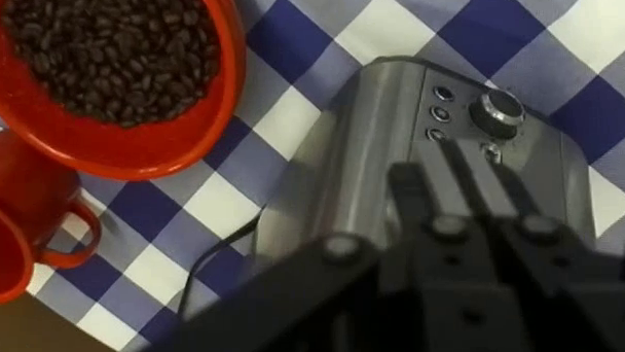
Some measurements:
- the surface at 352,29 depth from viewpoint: 0.434 m
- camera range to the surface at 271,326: 0.102 m
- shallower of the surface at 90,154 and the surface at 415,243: The surface at 415,243
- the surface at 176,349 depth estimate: 0.098 m
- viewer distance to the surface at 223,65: 0.423 m
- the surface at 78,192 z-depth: 0.545 m
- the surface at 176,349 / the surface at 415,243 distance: 0.046 m
